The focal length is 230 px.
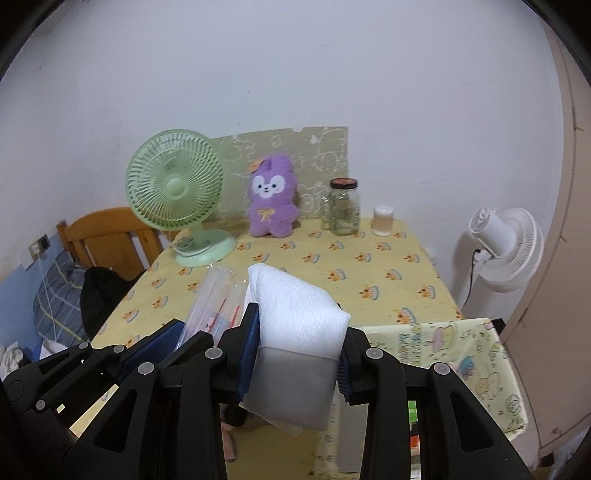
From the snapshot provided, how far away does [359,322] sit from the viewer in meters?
0.342

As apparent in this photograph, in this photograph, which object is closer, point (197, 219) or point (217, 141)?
point (197, 219)

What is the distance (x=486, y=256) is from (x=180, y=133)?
0.872 meters

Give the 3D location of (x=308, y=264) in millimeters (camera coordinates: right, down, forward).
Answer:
(32, 25, 491)

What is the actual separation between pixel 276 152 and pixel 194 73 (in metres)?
0.374

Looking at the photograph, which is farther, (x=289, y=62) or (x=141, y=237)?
(x=141, y=237)

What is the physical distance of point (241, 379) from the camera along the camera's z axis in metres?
0.069

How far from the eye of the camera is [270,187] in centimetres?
57.2

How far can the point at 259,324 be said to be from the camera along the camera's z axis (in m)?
0.102

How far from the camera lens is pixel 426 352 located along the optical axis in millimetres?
214

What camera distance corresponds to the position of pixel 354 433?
0.611ft

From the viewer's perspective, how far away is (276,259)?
1.710 ft

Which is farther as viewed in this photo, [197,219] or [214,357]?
[197,219]

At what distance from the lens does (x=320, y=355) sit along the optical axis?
0.267 ft

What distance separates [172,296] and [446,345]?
489mm

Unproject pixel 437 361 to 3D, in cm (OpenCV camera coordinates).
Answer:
(18.0, 13.6, 21.9)

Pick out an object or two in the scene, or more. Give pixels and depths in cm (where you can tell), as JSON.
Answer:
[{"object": "wooden chair", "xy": [107, 235], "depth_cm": 76.3}, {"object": "white fan", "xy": [506, 243]}]

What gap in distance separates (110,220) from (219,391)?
100.9cm
